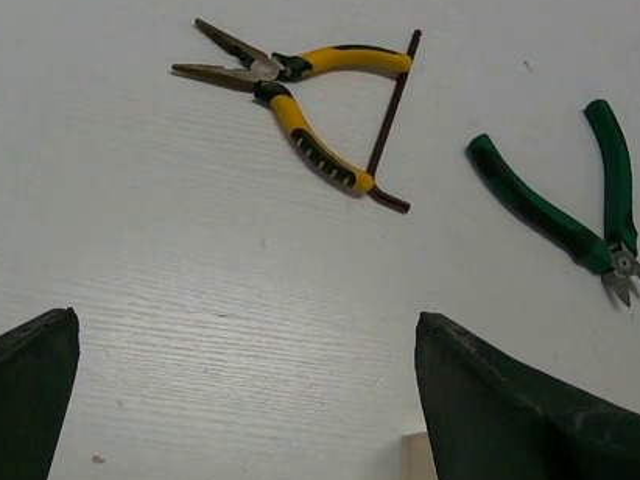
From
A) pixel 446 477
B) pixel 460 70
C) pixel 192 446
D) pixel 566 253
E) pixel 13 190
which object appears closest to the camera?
pixel 446 477

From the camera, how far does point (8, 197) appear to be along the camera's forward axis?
33.9cm

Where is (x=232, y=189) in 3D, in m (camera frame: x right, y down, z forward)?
(-0.055, -0.031, 0.381)

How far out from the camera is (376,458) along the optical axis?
0.347 metres

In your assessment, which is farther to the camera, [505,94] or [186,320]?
[505,94]

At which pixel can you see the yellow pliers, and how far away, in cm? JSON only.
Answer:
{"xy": [290, 116], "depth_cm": 39.8}

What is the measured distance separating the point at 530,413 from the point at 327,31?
15.73 inches

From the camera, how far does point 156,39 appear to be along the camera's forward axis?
404mm

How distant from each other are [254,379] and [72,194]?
0.153 meters

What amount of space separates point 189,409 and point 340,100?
229 mm

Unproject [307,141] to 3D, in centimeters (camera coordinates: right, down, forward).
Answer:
(-0.9, -6.3, 39.4)

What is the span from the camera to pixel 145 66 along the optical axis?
1.295 feet

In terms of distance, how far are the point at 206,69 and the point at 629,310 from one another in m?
0.328

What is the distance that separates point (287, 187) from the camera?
1.285ft

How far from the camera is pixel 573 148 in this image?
1.540ft

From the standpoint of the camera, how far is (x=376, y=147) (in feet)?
1.374

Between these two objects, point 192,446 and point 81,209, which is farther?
point 81,209

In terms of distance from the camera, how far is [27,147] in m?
0.353
